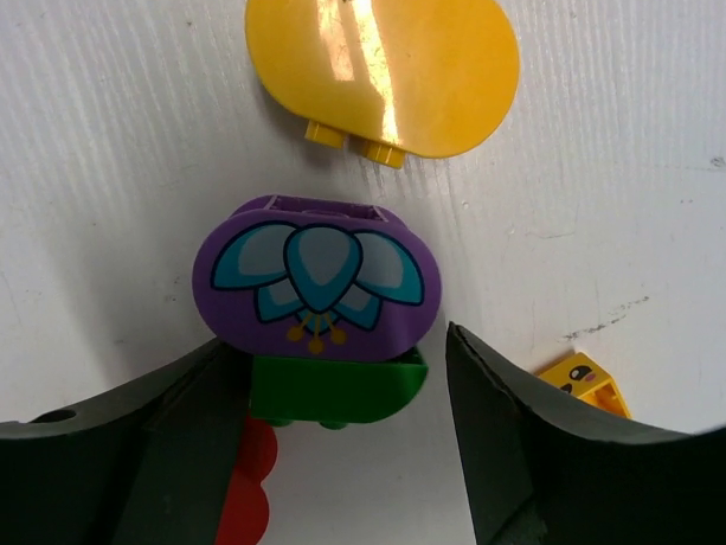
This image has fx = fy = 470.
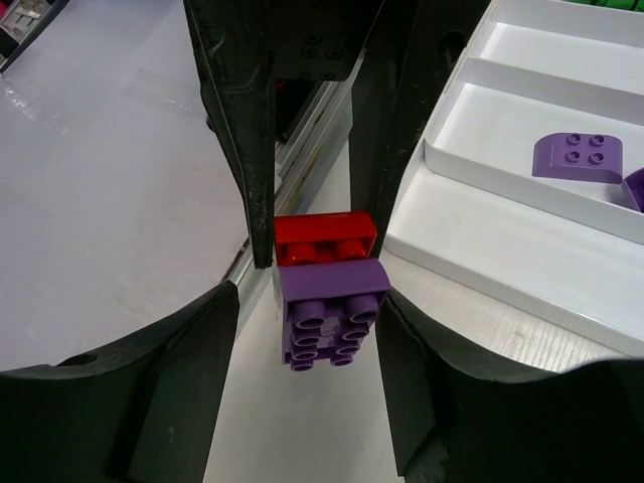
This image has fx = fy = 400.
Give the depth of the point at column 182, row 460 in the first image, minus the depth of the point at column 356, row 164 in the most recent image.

-5.6 centimeters

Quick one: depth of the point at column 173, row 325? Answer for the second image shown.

9.9 centimeters

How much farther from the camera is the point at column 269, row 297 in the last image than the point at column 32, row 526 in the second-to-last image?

29.5 centimeters

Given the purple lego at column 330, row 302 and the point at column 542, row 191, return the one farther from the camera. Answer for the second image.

the point at column 542, row 191

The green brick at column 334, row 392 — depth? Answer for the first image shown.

11.7 centimeters

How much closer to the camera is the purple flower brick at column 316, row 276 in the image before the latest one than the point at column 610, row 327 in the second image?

13.9 centimeters

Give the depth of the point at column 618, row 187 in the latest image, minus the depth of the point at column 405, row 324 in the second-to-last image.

19.8 centimeters

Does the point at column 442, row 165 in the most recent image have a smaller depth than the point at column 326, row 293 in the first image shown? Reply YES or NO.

NO

